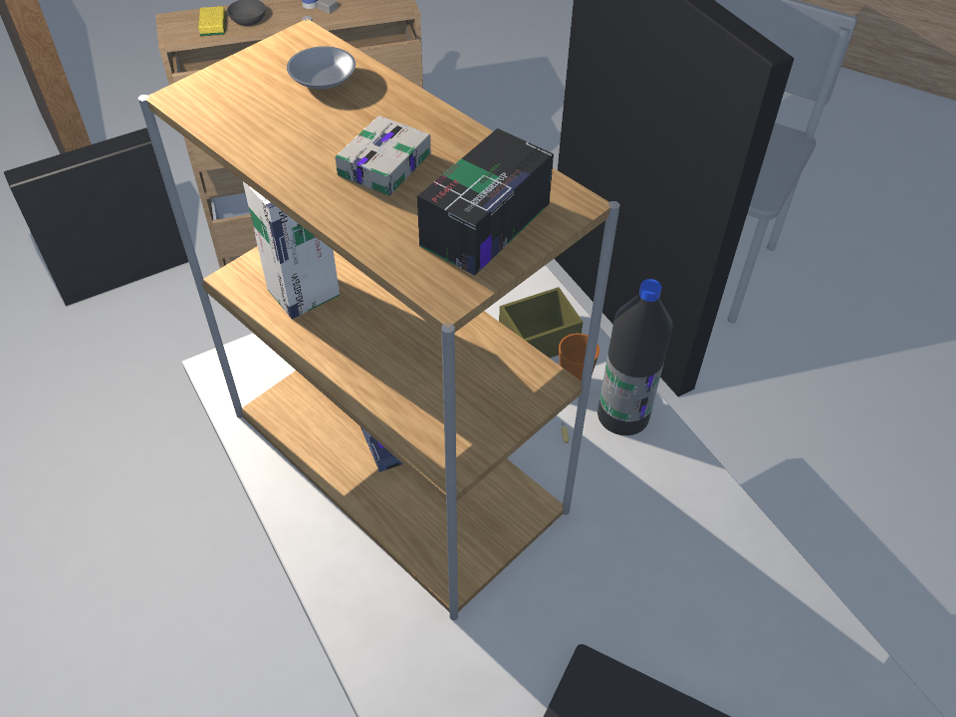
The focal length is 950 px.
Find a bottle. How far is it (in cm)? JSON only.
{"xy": [634, 361], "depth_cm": 144.0}
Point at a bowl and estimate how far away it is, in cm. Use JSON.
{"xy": [321, 67], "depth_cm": 115.8}
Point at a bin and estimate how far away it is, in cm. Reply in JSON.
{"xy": [542, 319], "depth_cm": 174.7}
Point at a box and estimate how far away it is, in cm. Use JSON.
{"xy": [383, 154], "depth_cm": 101.5}
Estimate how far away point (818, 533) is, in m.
2.52
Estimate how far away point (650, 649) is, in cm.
135.0
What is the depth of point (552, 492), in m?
1.51
